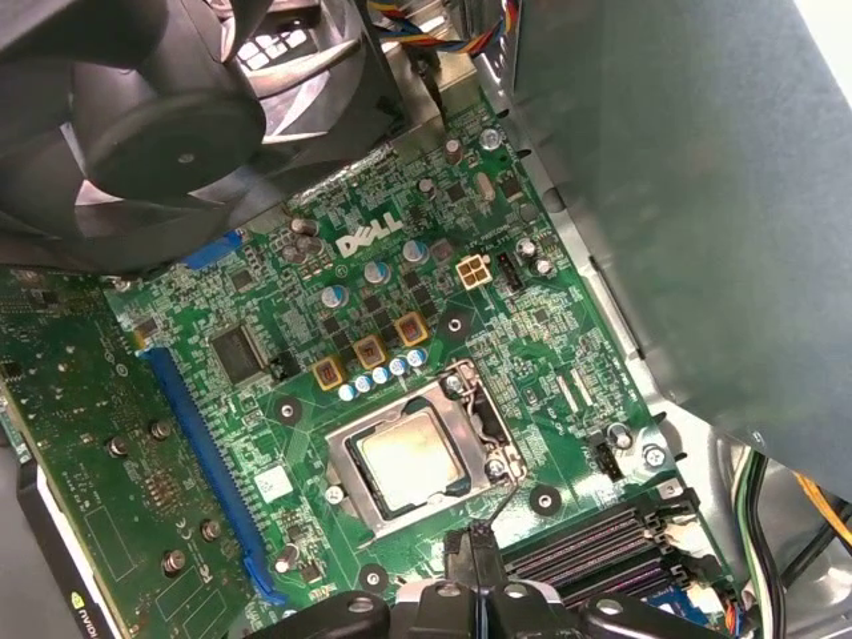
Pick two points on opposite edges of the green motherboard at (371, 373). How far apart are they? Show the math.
Physical size ~ 18.1 cm
Opposite edges: (53, 488), (589, 295)
Size in the image = sqrt((589 - 53)**2 + (488 - 295)**2) = 570 px
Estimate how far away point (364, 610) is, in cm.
9.5
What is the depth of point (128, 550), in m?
0.155
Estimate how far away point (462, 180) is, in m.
0.199
